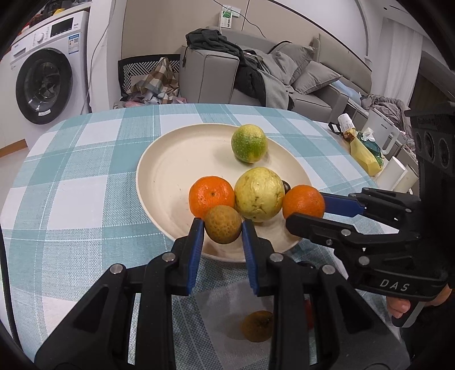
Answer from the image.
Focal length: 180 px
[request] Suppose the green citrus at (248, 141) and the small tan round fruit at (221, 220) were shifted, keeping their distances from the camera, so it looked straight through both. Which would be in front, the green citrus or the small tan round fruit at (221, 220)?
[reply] the small tan round fruit
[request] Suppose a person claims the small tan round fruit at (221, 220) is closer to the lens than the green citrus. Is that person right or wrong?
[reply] right
